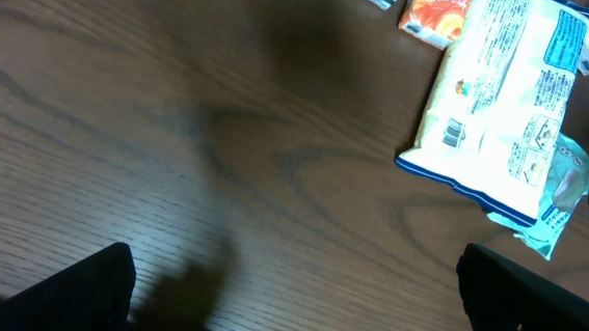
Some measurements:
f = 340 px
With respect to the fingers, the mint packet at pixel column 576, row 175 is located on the right.
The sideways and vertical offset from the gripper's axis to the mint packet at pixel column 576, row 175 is 28.0 cm to the right and 10.1 cm down.
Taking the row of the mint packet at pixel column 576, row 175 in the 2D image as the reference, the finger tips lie below it.
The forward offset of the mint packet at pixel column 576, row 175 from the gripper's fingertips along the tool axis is 21.3 cm.
